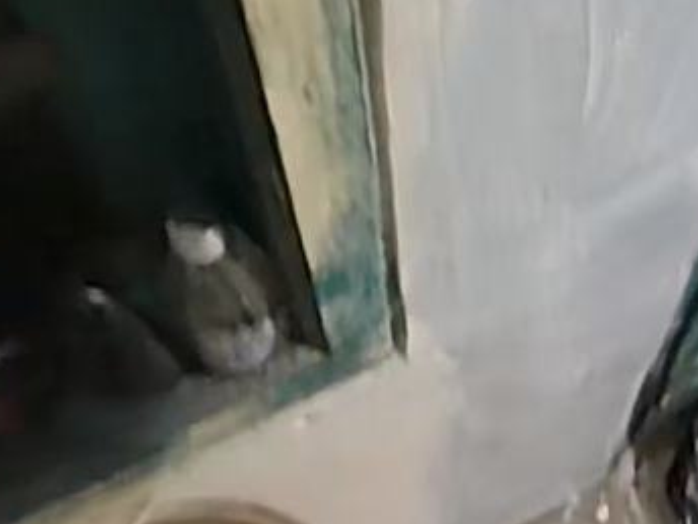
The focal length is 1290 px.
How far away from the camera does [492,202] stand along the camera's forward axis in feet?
2.254

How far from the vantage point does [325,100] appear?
0.525 m

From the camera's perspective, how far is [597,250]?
85.4cm

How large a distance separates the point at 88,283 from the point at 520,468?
2.250ft

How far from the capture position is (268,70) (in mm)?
489

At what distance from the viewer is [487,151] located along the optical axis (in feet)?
2.041

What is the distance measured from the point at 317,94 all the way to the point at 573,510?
1.173 m

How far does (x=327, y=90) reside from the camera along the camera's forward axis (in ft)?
1.707

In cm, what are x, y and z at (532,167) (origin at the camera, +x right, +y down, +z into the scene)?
(9.5, -4.9, 66.3)

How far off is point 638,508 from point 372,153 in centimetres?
110.9

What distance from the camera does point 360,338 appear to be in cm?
78.0

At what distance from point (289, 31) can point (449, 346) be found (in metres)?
0.461

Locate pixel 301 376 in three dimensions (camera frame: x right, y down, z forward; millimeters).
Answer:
(-29, 70, 797)

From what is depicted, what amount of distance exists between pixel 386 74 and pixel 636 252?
0.415 metres

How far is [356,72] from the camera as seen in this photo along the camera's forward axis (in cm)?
51.6

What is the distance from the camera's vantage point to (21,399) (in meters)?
0.729

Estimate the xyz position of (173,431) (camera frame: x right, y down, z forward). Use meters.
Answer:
(-0.103, 0.101, 0.782)

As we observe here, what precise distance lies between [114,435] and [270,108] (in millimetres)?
320
